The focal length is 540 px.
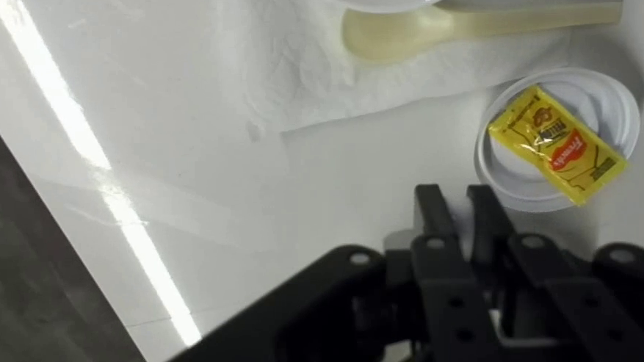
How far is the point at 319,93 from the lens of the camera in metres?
0.273

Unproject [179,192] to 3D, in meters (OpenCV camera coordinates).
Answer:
(-0.081, 0.006, 0.316)

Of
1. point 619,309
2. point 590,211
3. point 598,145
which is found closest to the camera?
point 619,309

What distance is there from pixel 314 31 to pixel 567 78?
0.135 meters

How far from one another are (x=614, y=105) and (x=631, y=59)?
2.6 cm

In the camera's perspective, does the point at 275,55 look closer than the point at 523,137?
Yes

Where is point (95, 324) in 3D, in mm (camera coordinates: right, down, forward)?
(-661, 419, 1656)

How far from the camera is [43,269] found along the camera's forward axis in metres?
1.516

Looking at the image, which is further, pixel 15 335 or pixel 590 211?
pixel 15 335

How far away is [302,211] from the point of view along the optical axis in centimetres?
32.8

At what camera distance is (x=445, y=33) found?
254 millimetres

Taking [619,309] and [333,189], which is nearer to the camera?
[619,309]

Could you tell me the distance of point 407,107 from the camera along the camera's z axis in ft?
0.944

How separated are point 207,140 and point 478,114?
0.149 meters

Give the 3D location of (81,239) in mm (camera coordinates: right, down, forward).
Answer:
(-143, 34, 335)

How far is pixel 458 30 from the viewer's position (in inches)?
9.96

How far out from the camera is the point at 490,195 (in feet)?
0.499

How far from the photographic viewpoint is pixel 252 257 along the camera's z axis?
0.348 m

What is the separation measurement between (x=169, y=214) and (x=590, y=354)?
275 mm

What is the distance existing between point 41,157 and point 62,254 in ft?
4.333

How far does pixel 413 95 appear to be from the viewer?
10.76 inches

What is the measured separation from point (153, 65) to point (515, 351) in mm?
230

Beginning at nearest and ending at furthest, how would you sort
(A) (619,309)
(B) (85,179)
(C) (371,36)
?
(A) (619,309) → (C) (371,36) → (B) (85,179)
